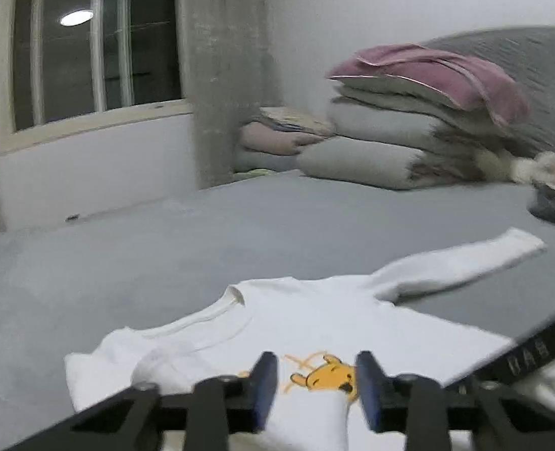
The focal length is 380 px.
spatial distance the bed at <106, 269> to the point at <456, 343> (m): 0.6
farther from lens, the bed at <106, 269> or the point at <336, 123>: point at <336, 123>
the point at <78, 145> vs the point at <456, 343> nearer camera: point at <456, 343>
